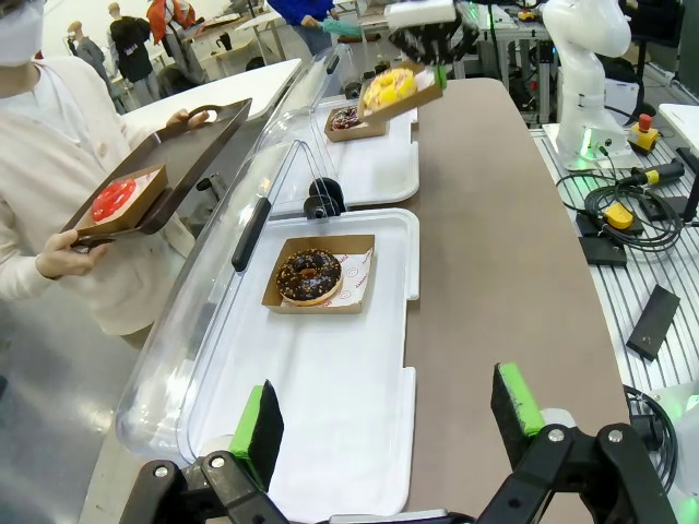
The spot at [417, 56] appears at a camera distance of 481 millimetres.
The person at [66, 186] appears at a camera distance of 567 millimetres.
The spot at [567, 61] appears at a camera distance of 737 millimetres.
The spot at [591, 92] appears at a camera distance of 736 millimetres.
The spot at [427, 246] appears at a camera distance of 578 millimetres.
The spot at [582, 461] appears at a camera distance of 81 millimetres.
